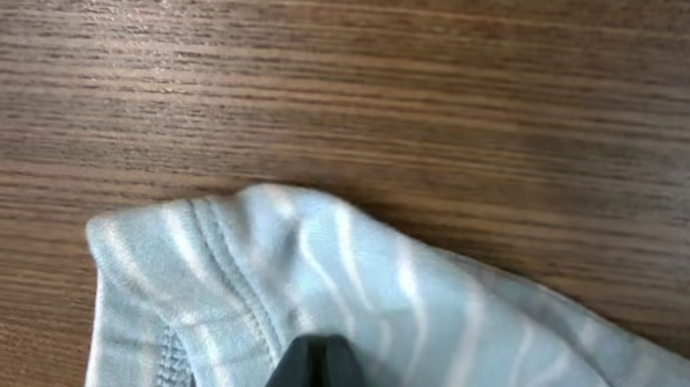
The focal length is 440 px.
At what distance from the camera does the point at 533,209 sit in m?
0.088

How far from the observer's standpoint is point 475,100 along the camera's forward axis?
0.275 ft

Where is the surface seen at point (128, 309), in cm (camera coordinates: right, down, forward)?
(-5.0, 2.7, 9.8)

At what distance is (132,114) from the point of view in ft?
0.291

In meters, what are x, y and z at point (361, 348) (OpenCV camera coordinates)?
(0.003, 0.034, 0.097)

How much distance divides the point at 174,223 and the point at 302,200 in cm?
2.8

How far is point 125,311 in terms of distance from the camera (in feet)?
0.322

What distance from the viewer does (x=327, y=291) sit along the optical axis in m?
0.094

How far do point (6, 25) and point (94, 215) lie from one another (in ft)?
0.139

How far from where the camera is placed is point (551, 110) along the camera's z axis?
83 mm

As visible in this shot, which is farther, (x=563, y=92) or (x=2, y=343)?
(x=2, y=343)

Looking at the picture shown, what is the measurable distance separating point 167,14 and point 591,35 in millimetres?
78

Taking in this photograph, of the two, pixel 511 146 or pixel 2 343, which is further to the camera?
pixel 2 343

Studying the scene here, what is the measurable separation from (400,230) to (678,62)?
0.187 feet

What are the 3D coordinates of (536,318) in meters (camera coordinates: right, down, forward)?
(0.039, 0.026, 0.092)

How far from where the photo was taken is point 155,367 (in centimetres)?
10.1

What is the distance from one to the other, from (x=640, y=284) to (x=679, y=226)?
0.013 metres

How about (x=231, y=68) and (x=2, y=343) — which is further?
(x=2, y=343)

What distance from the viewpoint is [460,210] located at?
0.089 meters

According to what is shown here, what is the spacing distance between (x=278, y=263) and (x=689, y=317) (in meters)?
0.085

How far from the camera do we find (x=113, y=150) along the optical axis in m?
0.091
